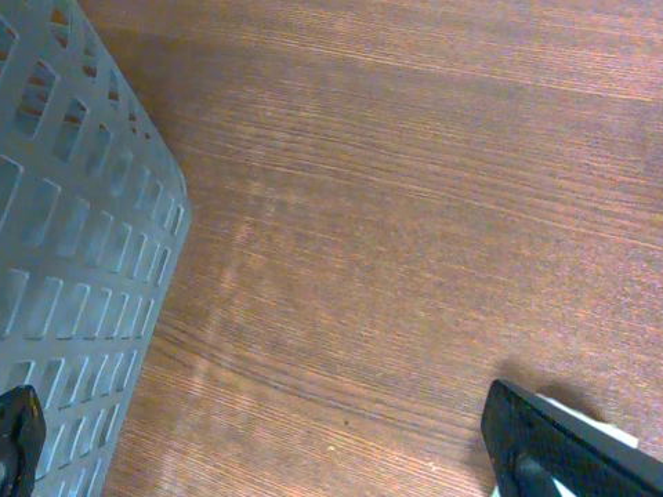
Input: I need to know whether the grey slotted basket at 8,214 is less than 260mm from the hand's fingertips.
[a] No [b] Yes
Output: b
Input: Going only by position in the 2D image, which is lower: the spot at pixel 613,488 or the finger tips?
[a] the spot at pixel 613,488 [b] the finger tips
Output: a
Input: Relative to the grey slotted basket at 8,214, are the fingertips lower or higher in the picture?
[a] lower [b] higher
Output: a
